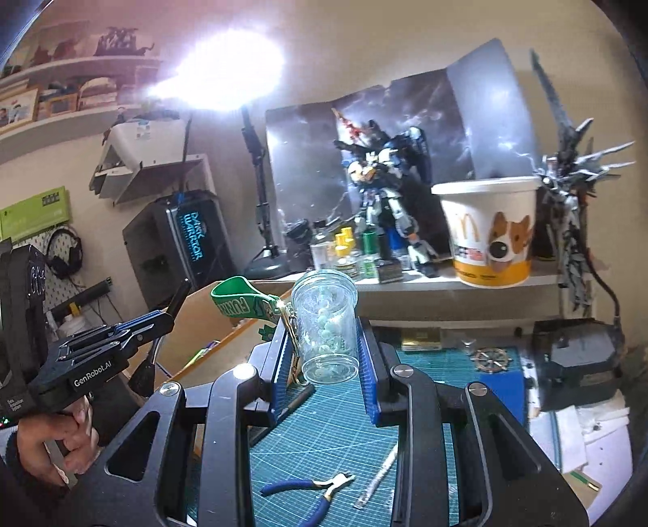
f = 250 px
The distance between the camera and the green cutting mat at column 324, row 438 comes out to 28 centimetres.
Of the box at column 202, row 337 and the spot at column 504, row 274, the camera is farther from the box at column 202, row 337.
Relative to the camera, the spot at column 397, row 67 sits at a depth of 41 centimetres.
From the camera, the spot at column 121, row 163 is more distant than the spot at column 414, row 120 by 10 centimetres.
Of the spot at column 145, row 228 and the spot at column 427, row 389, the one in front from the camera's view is the spot at column 427, row 389.
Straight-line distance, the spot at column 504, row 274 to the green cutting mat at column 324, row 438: 33 centimetres.
